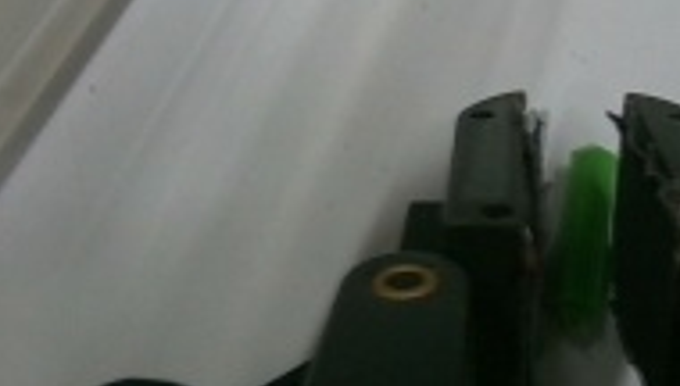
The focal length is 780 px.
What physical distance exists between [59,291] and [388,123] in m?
0.049

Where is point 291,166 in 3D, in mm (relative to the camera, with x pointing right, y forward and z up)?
(-6, 116, 4)

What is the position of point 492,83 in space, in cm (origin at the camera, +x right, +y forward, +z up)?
(2.4, 12.0, 1.7)

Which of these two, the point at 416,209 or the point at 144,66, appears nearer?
the point at 416,209

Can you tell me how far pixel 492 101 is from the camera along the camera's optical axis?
0.316 feet

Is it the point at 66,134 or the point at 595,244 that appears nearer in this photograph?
the point at 595,244

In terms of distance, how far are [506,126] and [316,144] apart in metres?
0.036

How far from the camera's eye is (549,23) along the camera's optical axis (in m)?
0.124

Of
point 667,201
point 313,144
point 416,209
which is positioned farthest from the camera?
point 313,144

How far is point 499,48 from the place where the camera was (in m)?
0.123

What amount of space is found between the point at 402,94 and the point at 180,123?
0.107ft

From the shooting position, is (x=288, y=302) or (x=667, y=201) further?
(x=288, y=302)

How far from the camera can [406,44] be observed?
0.124 metres

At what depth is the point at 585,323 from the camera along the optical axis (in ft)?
0.314

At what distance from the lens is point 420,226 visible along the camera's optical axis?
0.089 meters

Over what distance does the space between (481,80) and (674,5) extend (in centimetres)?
3.9

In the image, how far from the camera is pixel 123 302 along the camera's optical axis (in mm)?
108

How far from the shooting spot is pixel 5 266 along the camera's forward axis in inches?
4.39

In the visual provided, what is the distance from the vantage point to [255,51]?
12.5cm

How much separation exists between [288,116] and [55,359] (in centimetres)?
4.3

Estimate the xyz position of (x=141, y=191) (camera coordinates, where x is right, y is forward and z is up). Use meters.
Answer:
(-0.027, 0.115, 0.000)

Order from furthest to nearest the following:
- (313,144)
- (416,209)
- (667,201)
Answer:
(313,144)
(416,209)
(667,201)

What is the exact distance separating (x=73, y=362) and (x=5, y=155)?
0.032 m
